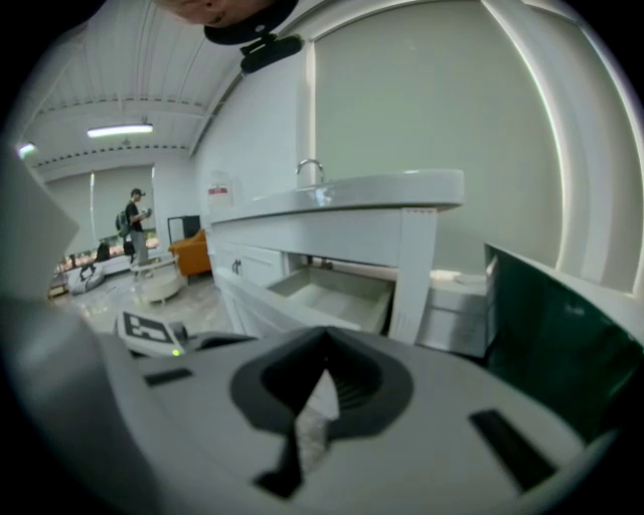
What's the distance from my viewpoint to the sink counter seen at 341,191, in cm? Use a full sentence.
The sink counter seen at 341,191 lies at roughly 24.6 centimetres from the camera.
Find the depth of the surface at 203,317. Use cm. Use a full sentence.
The surface at 203,317 is at a depth of 104.8 centimetres.
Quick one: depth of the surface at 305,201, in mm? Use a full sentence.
The surface at 305,201 lies at roughly 292 millimetres from the camera.
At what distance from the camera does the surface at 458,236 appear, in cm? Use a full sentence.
Measured from the camera, the surface at 458,236 is 62.2 centimetres away.
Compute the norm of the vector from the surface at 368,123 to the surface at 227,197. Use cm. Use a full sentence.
Between the surface at 368,123 and the surface at 227,197, the distance is 152.9 centimetres.
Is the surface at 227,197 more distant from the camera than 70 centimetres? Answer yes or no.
yes
